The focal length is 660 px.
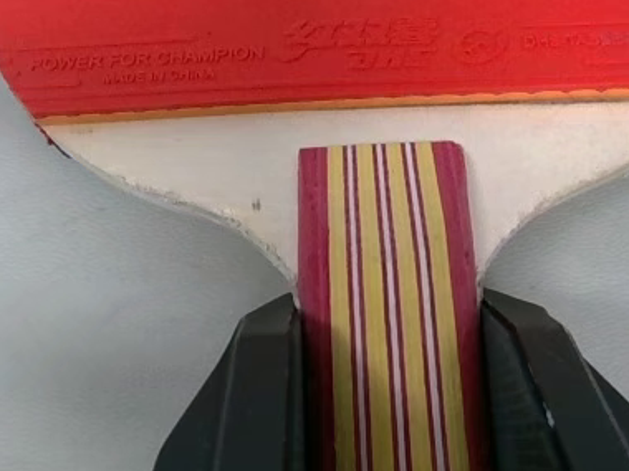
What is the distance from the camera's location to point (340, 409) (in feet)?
0.25

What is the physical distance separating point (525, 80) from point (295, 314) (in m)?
0.05

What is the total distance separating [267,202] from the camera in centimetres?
9.5

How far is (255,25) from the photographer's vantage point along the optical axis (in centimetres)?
10.7

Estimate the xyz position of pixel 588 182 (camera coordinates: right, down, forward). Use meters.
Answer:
(0.042, -0.008, 0.100)

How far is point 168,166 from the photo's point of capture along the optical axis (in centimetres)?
10.0

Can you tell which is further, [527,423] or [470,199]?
[470,199]

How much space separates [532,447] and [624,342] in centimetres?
4.9

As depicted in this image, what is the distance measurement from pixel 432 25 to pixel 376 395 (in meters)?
0.06

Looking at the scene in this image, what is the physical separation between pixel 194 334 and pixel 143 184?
2.6cm

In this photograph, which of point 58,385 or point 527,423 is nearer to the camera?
point 527,423

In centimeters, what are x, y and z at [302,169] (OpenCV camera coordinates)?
(-0.2, -0.9, 9.4)

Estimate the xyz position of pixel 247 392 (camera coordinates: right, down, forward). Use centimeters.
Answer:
(-0.7, 1.6, 6.6)

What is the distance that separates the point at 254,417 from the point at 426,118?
0.06 m

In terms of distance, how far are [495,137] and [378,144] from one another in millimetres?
19

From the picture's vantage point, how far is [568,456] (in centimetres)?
6.0

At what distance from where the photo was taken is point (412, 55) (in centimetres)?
10.6

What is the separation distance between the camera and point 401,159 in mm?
94

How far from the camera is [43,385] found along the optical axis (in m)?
0.10

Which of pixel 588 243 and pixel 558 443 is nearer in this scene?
pixel 558 443

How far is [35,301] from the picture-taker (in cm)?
11.0
